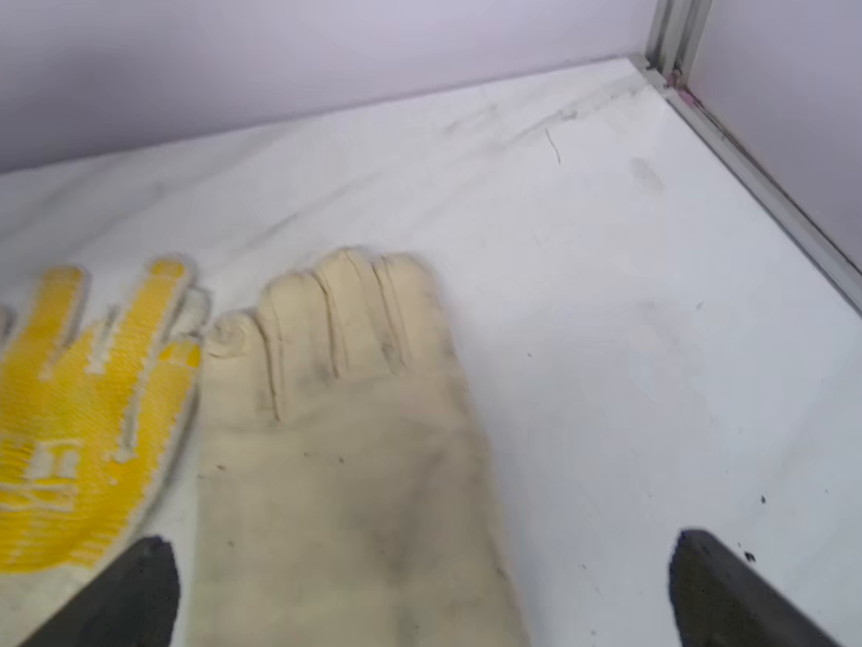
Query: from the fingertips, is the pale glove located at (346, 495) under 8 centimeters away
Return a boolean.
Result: false
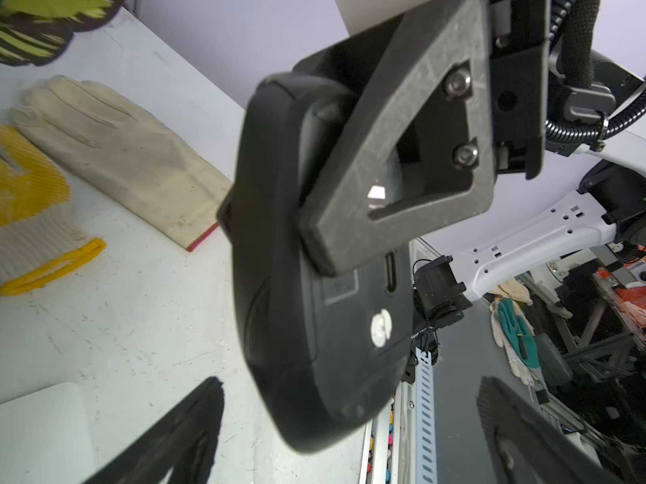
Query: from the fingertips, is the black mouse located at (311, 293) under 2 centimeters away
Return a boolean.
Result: false
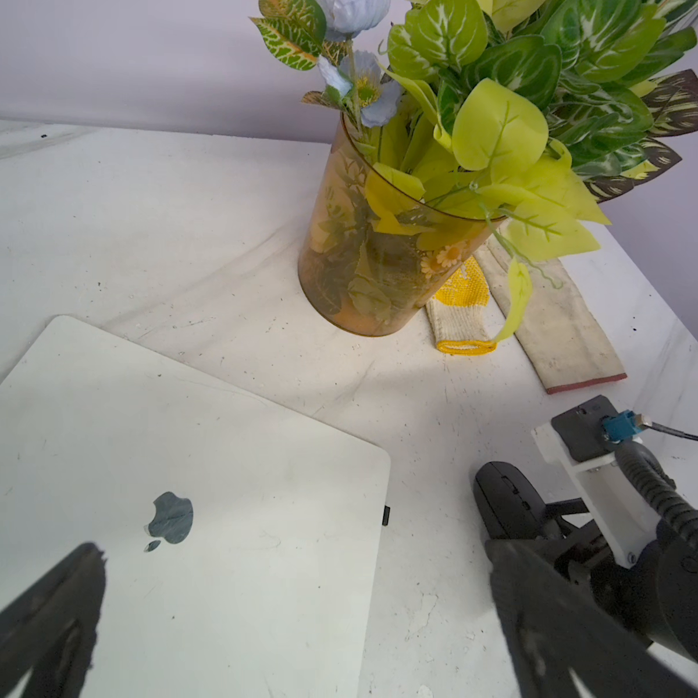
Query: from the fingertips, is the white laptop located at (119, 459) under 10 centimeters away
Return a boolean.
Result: false
